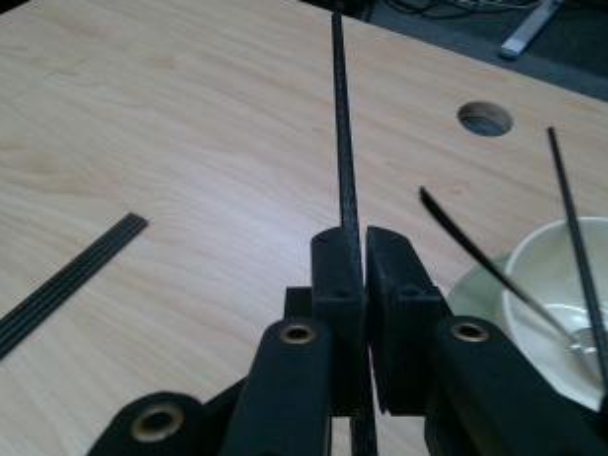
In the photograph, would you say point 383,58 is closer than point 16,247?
No

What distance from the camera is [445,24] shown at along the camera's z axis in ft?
5.422

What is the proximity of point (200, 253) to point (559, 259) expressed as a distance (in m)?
0.233

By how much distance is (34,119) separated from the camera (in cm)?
40.7

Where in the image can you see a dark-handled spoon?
[494, 269]

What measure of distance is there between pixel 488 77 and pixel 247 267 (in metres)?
0.312

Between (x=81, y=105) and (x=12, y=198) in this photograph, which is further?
(x=81, y=105)

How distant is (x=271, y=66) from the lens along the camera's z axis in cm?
44.4

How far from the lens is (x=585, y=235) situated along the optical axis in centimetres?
23.6

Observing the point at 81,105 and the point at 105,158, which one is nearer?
the point at 105,158

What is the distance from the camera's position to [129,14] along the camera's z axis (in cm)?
51.3

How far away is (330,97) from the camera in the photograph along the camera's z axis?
0.412 m

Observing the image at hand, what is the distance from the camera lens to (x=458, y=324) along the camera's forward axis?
0.228ft

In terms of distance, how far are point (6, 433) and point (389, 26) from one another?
5.735 feet

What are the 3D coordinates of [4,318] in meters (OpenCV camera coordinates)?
(-0.194, 0.059, 0.284)

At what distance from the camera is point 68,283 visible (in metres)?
0.299

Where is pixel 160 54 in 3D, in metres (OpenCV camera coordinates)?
(-0.152, -0.185, 0.462)

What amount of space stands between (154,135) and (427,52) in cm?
29.2
